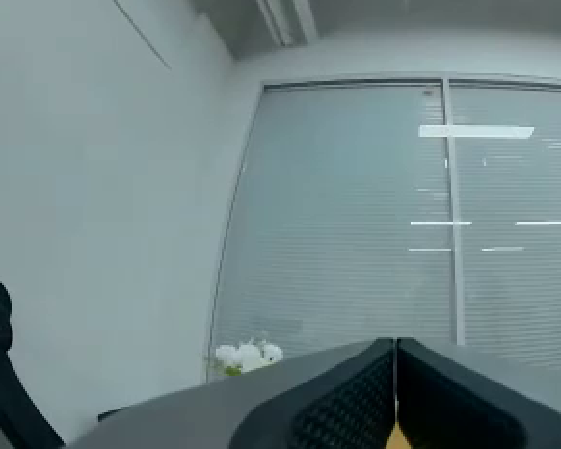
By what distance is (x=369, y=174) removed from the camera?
134.0cm

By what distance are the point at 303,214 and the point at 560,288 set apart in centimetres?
122.0

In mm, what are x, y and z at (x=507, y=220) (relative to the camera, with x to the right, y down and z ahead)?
(969, -3, 999)

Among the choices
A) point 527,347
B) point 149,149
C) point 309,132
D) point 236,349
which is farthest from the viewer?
point 309,132

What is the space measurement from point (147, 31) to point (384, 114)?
127.1 centimetres

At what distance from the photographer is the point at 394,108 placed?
1401 millimetres

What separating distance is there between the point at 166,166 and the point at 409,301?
4.274ft

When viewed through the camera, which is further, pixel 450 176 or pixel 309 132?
pixel 309 132

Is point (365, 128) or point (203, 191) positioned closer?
point (365, 128)

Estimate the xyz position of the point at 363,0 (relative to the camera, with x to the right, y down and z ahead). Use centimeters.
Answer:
(49.8, -169.3, 179.5)

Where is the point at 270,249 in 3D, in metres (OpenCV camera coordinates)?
(-0.047, 0.118, 1.426)

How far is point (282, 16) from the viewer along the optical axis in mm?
1660

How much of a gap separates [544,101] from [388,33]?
1093 millimetres

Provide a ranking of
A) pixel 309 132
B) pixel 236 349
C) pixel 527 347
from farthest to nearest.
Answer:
pixel 309 132 > pixel 527 347 > pixel 236 349

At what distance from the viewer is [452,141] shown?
1.213 metres

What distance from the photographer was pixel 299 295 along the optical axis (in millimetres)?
1303

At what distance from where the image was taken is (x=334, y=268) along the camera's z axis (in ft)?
4.176

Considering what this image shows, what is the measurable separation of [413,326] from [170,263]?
1.168 meters

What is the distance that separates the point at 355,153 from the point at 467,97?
2.332 feet

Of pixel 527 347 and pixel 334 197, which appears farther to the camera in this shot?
pixel 334 197

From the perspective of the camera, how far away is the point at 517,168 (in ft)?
3.403

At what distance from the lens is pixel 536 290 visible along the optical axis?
86.9 cm

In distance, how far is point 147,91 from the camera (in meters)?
1.361
